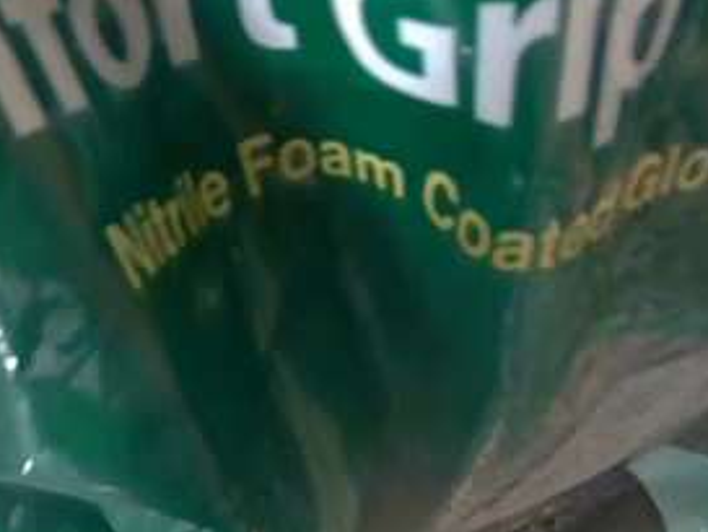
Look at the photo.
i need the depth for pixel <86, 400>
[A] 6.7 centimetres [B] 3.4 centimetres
A
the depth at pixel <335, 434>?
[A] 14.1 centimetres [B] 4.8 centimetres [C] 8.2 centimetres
C
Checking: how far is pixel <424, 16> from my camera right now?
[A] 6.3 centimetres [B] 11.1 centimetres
A
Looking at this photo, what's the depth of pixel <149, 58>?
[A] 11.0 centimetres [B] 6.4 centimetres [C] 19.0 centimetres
B
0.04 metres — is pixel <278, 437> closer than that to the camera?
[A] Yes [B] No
B
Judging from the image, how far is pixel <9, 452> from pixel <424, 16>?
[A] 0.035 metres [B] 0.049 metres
B
